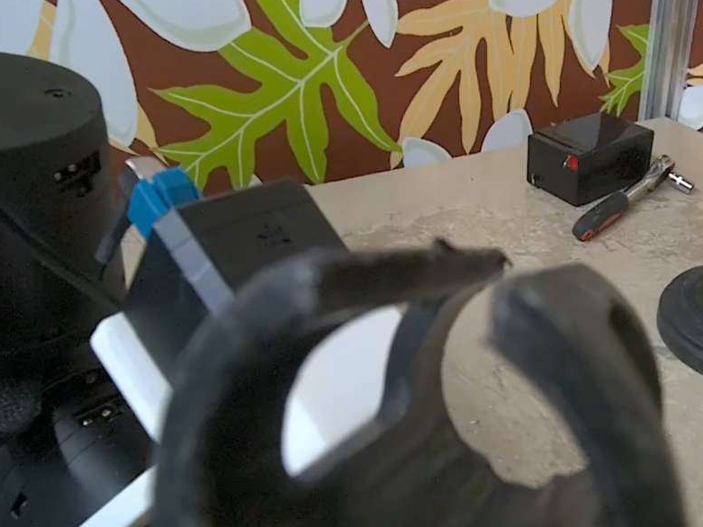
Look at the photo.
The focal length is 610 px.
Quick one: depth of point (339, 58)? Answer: around 62.2 centimeters
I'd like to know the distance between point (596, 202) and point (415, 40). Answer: around 24.8 centimeters
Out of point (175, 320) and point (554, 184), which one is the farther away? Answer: point (554, 184)
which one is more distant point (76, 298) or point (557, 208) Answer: point (557, 208)
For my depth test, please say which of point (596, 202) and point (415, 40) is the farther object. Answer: point (415, 40)
